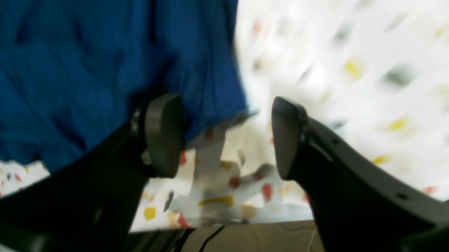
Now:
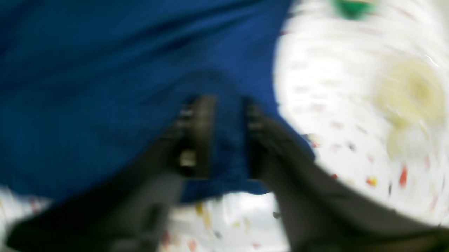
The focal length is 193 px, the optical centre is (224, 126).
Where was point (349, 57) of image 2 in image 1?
out of view
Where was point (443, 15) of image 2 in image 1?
out of view
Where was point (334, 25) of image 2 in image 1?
out of view
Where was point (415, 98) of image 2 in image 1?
out of view
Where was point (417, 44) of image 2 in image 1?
out of view
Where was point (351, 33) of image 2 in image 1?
out of view
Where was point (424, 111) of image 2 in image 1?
out of view
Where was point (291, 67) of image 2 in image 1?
out of view
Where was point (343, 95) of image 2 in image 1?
out of view
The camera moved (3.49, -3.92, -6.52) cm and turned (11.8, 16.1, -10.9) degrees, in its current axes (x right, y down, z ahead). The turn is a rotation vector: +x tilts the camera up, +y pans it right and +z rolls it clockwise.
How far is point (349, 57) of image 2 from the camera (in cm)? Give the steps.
Same point in image 1: out of view, so can't triangulate
Depth ≈ 19.7 cm
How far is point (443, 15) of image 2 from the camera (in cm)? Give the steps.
Same point in image 1: out of view, so can't triangulate
Depth ≈ 19.6 cm
